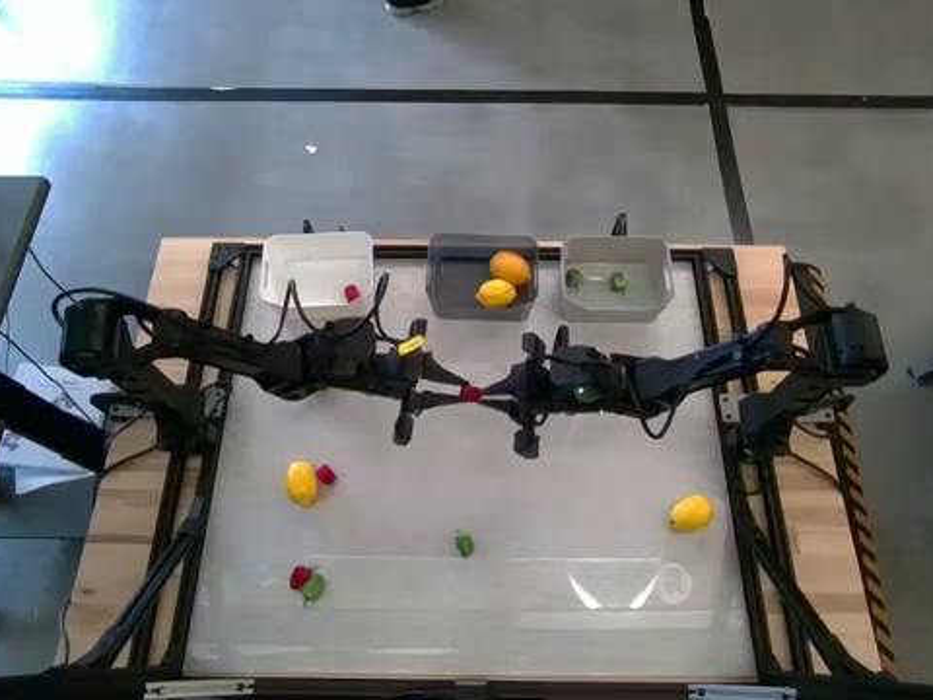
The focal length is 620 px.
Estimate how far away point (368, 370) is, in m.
0.866
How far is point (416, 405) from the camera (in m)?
0.875
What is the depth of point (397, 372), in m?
0.827
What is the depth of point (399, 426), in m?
0.856
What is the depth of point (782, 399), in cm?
83.8
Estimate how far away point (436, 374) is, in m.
0.901
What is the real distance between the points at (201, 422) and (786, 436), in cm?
85.9
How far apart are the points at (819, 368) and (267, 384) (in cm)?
66.9
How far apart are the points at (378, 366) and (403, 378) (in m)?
0.067
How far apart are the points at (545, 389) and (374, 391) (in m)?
0.241
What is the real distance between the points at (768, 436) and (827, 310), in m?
0.259
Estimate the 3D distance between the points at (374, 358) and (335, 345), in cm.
9.6
